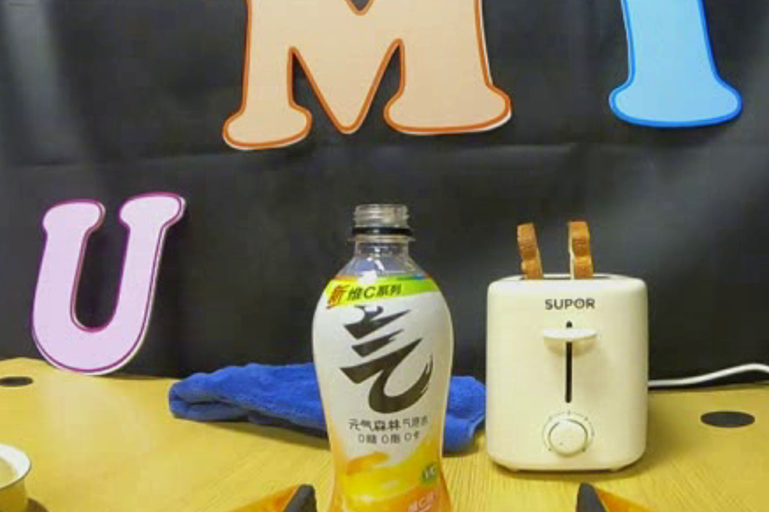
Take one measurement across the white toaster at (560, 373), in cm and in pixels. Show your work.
Actual span ≈ 12.4 cm
Opposite edges: (486, 373), (646, 373)
Apparent span = 646 − 486 = 160 px
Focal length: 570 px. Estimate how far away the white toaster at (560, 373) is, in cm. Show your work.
Depth = focal length × actual span ÷ apparent span = 570 × 12.4 ÷ 160 = 44.2 cm
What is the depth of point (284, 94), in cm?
74.8
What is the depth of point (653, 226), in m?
0.732
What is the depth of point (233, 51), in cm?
76.7
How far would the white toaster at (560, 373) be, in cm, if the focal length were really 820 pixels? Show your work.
Depth = focal length × actual span ÷ apparent span = 820 × 12.4 ÷ 160 = 63.5 cm
